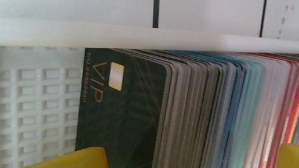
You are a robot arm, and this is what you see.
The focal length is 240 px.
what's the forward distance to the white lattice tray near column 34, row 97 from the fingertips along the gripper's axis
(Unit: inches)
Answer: Estimated 1.0 inches.
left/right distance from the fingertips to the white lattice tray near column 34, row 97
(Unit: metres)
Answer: Should be 0.073 metres left.
